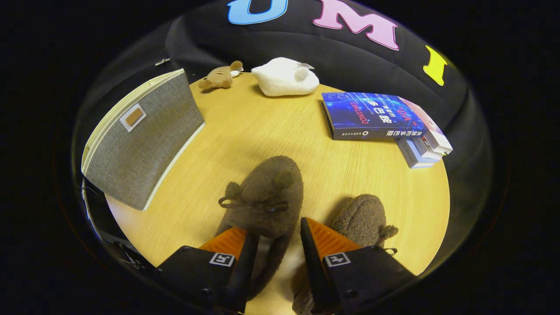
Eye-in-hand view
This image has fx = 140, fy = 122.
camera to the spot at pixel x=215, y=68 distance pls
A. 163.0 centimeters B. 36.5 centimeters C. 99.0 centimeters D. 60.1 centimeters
D.
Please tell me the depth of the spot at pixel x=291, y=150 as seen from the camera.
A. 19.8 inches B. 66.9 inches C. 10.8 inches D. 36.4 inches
C.
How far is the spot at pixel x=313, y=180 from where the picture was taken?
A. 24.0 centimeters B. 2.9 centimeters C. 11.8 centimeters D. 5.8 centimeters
A.
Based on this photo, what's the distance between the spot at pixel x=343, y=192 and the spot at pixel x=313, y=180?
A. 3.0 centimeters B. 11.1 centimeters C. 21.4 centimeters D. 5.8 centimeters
D.
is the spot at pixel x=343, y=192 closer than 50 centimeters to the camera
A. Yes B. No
A.
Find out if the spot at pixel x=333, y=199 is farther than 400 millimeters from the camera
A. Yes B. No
B.
